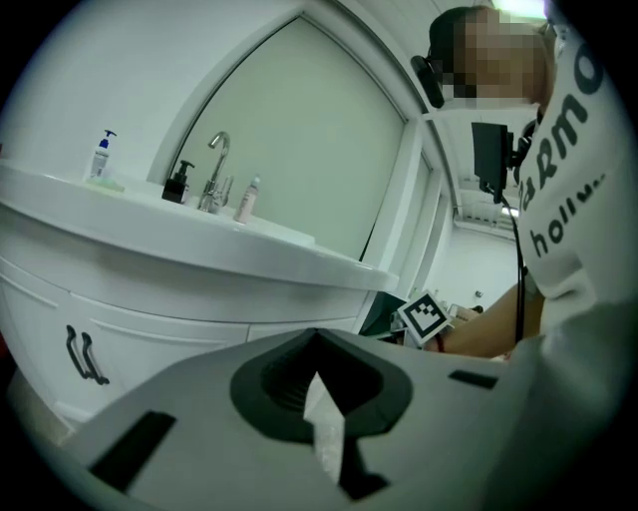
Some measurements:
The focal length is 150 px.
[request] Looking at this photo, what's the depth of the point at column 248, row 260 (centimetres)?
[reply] 15.4cm
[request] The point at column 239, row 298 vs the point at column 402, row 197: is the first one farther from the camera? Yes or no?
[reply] No
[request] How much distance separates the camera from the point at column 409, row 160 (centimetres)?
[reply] 122.5cm
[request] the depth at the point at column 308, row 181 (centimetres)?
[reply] 89.7cm
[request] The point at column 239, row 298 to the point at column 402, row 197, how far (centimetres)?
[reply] 151.2cm
